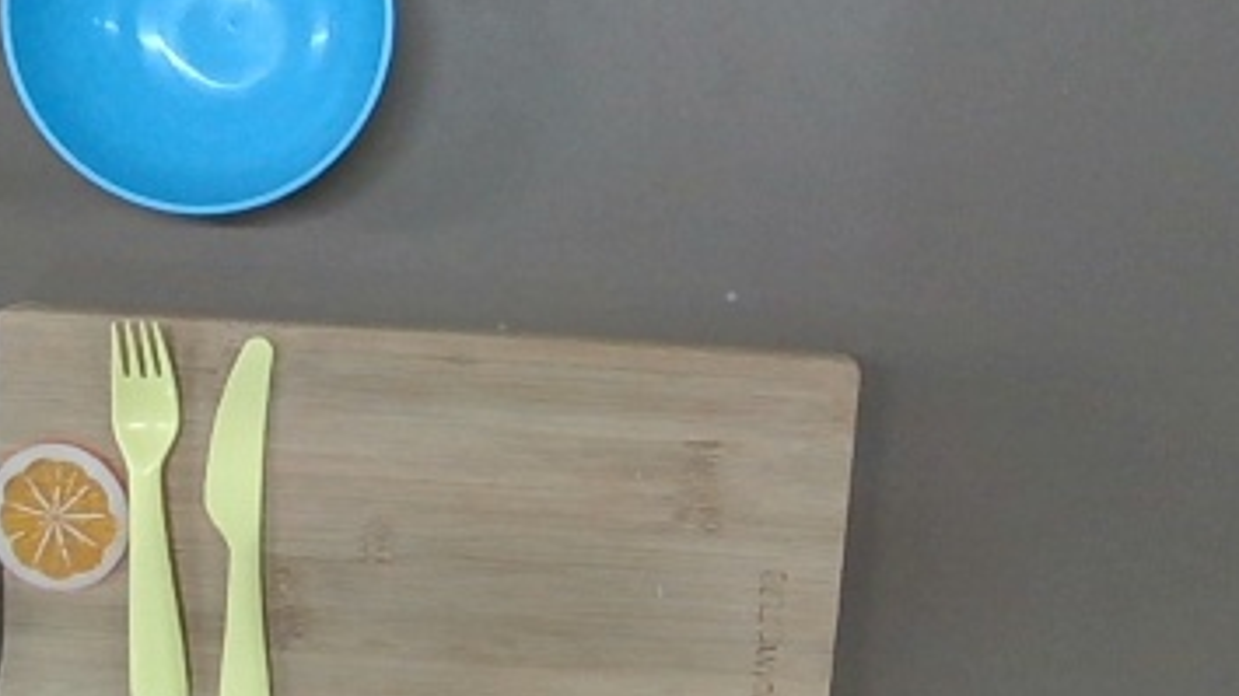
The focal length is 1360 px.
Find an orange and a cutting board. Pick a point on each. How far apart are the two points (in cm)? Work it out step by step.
Orange: at (54, 508), depth ≈ 52.3 cm
Cutting board: at (558, 557), depth ≈ 52.5 cm
Difference in the image plane ≈ 19.6 cm
Depth difference = 52.5 − 52.3 = 0.2 cm
Total distance = √(difference in the image plane² + depth difference²) = √(19.6² + 0.2²) = 19.6 cm
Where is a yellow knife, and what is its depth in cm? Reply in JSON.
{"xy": [239, 421], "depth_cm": 51.9}
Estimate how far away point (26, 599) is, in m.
0.53
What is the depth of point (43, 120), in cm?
46.8
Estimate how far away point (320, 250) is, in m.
0.53
